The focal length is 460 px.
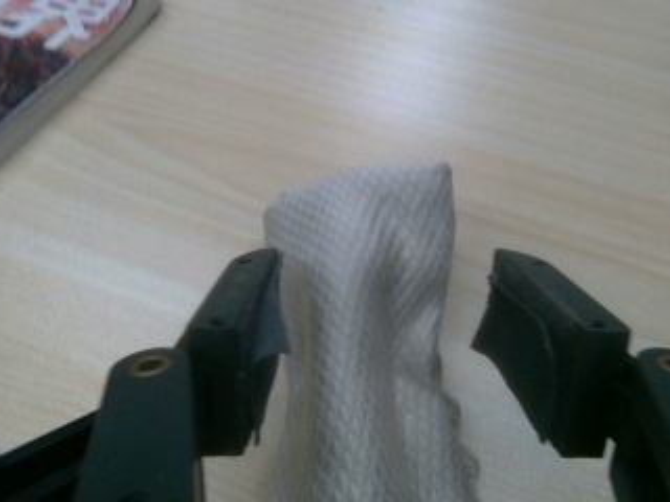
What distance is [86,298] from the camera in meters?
0.14

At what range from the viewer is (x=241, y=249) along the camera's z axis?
5.88 inches

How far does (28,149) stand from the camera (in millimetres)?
165

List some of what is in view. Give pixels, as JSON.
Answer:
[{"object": "cloth", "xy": [371, 275]}]

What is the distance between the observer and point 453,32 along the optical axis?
0.714 ft

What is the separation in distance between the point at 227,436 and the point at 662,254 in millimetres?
161

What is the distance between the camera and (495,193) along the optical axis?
167mm

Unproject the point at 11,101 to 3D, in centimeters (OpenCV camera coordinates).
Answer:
(-11.7, -5.4, 16.6)

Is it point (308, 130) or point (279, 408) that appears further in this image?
point (308, 130)

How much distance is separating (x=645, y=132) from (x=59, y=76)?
238mm

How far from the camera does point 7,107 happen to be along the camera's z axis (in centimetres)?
16.4

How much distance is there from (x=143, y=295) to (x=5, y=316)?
38mm

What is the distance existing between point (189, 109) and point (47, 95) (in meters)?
0.05

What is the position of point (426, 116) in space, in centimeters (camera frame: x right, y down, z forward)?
(3.8, -5.6, 18.7)

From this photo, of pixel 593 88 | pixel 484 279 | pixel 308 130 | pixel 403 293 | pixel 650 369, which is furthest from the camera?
pixel 593 88

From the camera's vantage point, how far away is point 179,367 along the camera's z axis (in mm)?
62

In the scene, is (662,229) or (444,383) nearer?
(444,383)

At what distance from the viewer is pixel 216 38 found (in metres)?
0.20
